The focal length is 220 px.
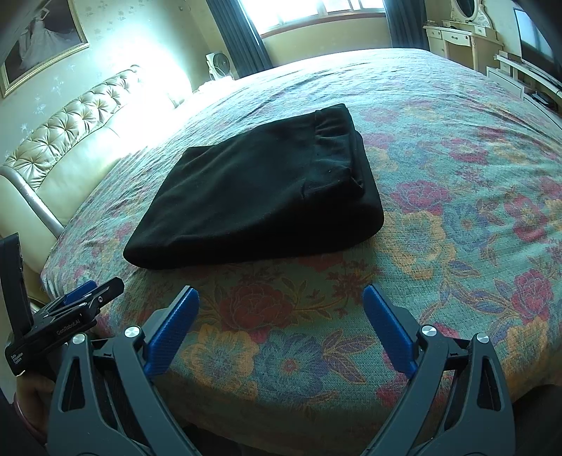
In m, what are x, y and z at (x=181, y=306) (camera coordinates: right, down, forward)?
(-0.049, 0.039, 0.093)

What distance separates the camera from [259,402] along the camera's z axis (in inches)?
4.74

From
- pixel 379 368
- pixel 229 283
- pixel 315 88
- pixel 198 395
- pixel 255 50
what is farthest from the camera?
pixel 255 50

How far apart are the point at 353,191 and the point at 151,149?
0.885 metres

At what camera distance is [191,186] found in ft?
0.839

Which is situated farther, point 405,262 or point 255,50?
point 255,50

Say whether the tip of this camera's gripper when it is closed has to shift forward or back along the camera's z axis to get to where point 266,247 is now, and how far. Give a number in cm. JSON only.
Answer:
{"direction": "forward", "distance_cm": 5.6}

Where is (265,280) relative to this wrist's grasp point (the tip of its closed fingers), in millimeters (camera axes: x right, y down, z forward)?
(-16, 11, 62)

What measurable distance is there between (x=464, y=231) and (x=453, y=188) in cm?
6.1

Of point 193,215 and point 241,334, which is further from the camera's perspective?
point 193,215

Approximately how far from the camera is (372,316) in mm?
97

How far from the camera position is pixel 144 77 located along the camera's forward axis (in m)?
1.085

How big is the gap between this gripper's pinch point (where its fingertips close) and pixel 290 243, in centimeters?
5.8

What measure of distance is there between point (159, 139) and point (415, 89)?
98.8 centimetres

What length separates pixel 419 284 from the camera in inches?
5.55

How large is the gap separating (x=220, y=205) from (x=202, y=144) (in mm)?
378

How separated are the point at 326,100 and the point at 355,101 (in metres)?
0.077

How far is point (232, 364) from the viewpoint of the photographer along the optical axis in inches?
5.73

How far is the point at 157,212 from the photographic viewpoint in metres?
0.248

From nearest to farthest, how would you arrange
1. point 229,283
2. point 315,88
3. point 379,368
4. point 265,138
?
point 379,368
point 229,283
point 265,138
point 315,88

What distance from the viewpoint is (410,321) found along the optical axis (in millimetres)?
74

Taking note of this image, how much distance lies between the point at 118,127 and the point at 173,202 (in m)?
1.225

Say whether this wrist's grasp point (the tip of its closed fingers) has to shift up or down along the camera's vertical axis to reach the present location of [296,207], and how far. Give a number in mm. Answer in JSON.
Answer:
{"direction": "up", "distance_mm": 52}

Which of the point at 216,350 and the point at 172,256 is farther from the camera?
the point at 172,256

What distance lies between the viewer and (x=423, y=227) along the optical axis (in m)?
0.170

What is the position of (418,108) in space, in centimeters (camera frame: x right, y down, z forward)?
(26.6, -23.3, 31.3)

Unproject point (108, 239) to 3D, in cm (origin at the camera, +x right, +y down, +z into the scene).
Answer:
(-39.2, 2.7, 37.1)
